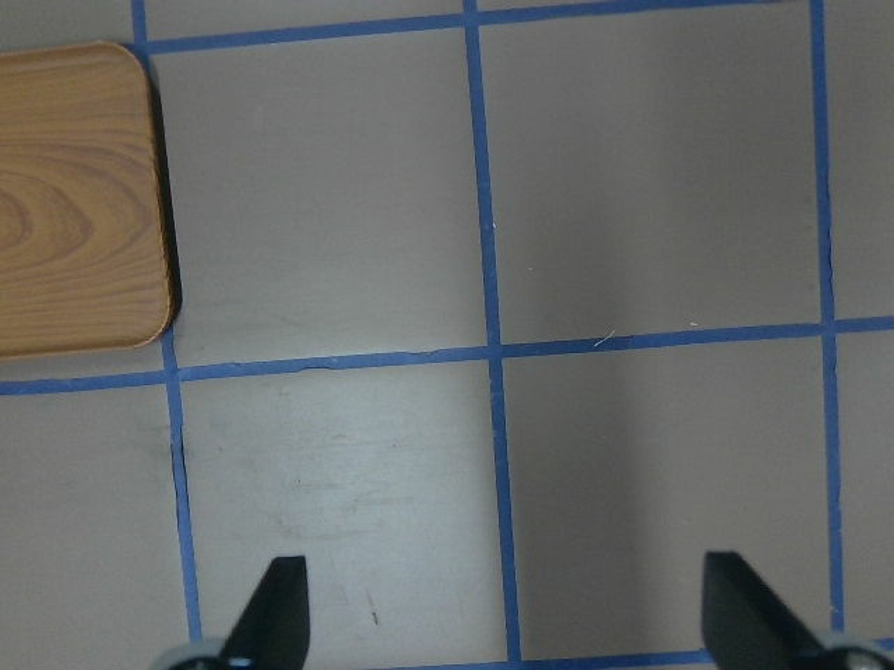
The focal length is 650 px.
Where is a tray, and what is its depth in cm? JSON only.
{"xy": [70, 194], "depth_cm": 47.4}
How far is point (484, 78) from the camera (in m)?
0.46
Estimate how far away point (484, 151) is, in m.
0.47
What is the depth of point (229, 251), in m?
0.48
